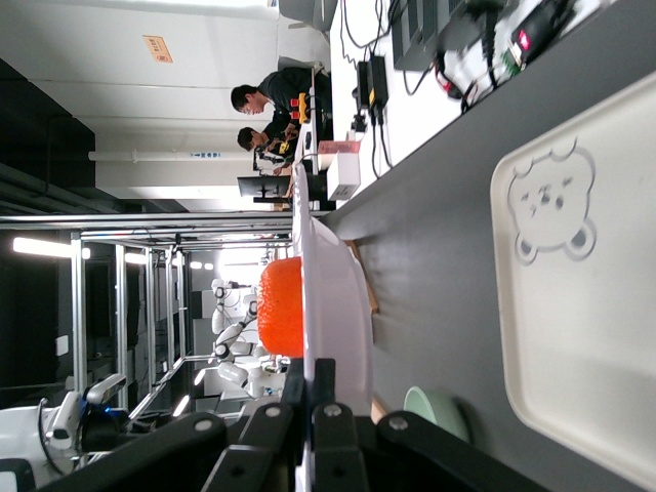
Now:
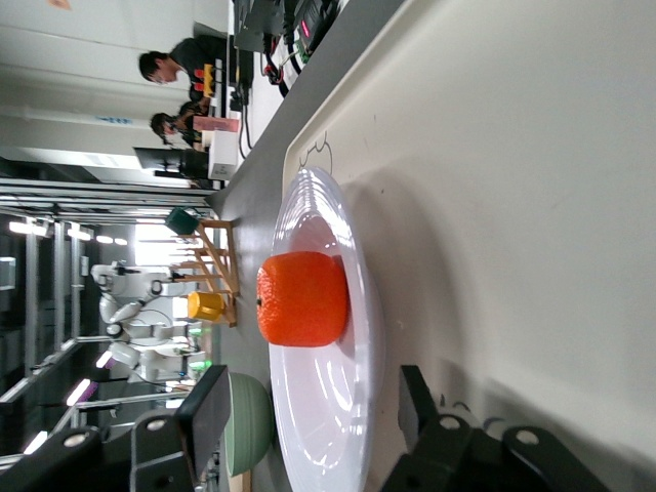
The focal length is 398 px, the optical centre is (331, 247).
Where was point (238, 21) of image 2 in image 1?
[402, 44]
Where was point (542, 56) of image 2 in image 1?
out of view
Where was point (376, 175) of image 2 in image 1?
out of view
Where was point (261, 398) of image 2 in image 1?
[455, 414]
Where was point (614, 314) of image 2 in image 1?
out of view
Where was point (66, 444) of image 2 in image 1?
on the gripper
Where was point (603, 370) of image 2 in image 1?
out of view
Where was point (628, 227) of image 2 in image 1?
out of view
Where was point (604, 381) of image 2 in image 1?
out of view
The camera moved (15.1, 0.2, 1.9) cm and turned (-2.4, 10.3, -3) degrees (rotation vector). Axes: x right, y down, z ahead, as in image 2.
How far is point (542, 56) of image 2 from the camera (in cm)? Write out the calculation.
In image 1: out of view, so can't triangulate
Estimated depth ~ 12.7 cm
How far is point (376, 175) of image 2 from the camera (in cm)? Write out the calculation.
In image 1: out of view, so can't triangulate
Estimated depth ~ 23.8 cm
